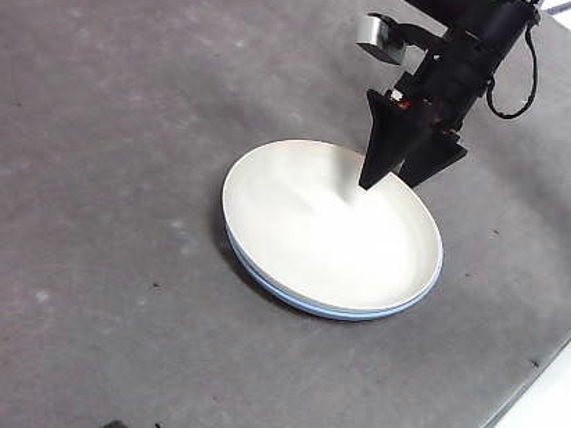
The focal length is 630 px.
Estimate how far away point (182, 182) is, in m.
0.58
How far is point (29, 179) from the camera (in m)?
0.53
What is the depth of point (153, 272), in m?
0.51
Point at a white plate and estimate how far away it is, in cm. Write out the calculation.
Position in the image: (344, 248)
Opposite edges: (226, 179), (435, 277)
Apparent size = sqrt((435 - 226)^2 + (277 - 179)^2) = 231 px
Actual size ≈ 20.3 cm
Distance = focal length * actual size / apparent size = 630 * 20.3 / 231 = 55.4 cm
